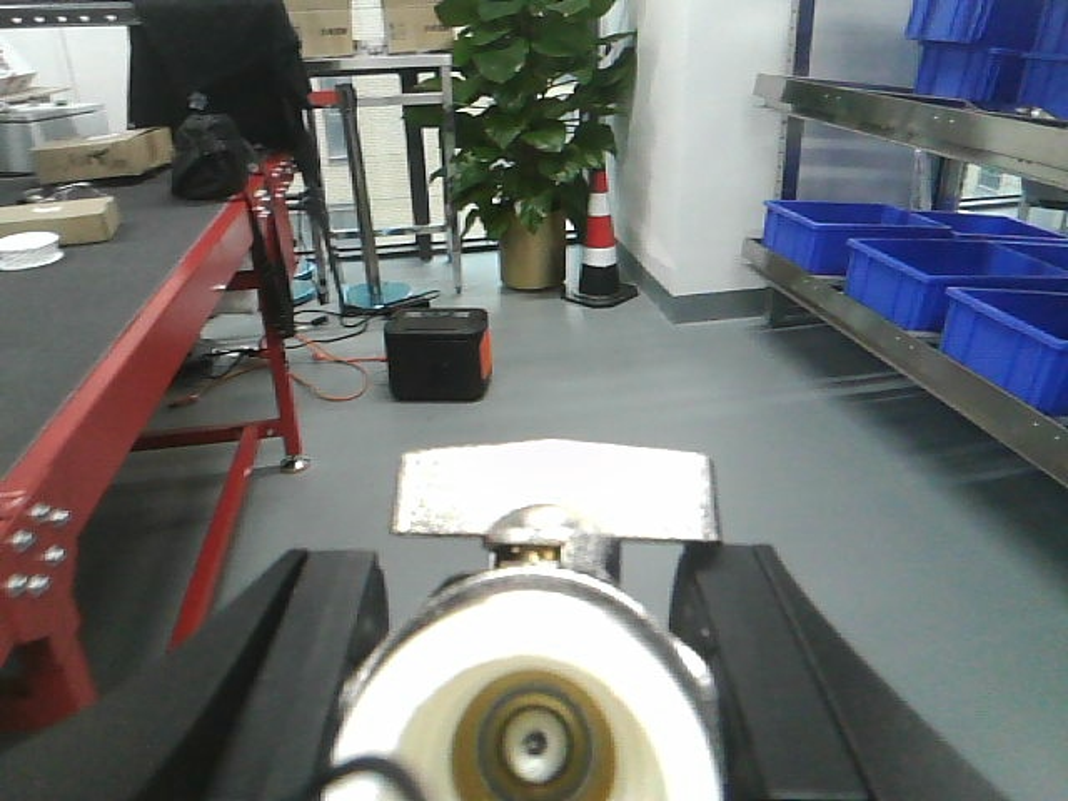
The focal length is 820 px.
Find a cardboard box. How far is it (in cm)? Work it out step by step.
Pixel: (139, 151)
Edges: (100, 136), (106, 177)
Apparent span = √((106 − 100)² + (177 − 136)²) = 41 px
Actual span ≈ 10.2 cm
Distance from the camera = focal length × actual span / apparent span = 820 × 10.2 / 41 = 204.0 cm
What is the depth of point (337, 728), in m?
0.089
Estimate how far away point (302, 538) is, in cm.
194.1
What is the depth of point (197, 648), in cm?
9.3
